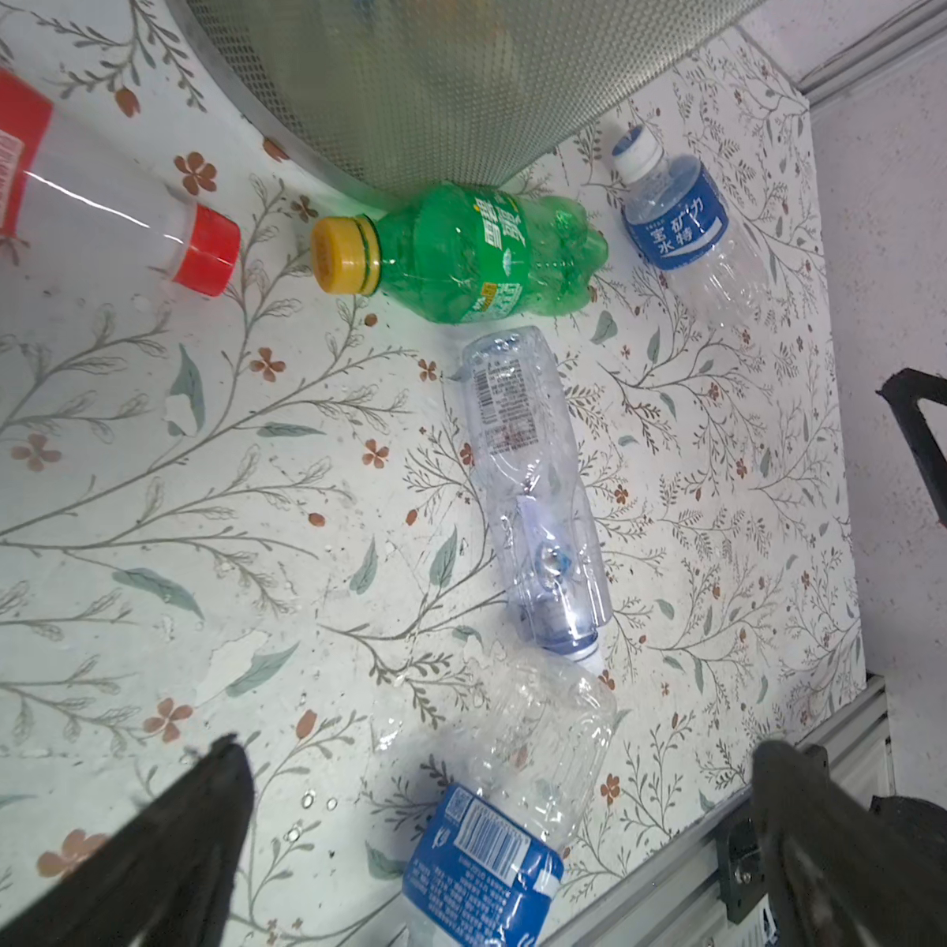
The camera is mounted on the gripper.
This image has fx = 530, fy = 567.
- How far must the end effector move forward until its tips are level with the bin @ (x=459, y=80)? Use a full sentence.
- The gripper's remaining advance to be level with the bin @ (x=459, y=80) is 16.9 centimetres.
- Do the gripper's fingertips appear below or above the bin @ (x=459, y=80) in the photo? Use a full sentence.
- In the photo, the gripper's fingertips are below the bin @ (x=459, y=80).
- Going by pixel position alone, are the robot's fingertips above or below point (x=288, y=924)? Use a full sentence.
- The robot's fingertips appear above point (x=288, y=924) in the photo.
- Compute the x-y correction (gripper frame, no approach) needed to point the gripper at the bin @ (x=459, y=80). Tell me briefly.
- It's 2.0 centimetres left and 11.9 centimetres up.
